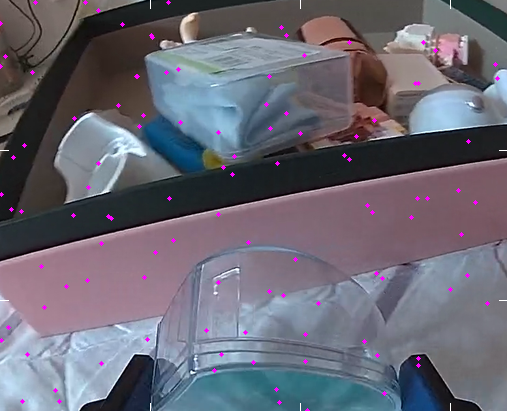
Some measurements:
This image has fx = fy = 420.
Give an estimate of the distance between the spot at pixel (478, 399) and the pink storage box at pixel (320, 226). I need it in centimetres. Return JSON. {"answer_cm": 8}
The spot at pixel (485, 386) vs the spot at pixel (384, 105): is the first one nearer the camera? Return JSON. {"answer": true}
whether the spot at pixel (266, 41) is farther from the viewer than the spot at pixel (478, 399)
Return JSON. {"answer": true}
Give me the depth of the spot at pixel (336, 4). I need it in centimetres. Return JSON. {"answer_cm": 31}
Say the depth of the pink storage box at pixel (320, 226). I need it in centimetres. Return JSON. {"answer_cm": 13}
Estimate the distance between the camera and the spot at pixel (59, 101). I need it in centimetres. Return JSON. {"answer_cm": 21}
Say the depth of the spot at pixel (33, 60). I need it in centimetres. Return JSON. {"answer_cm": 115}
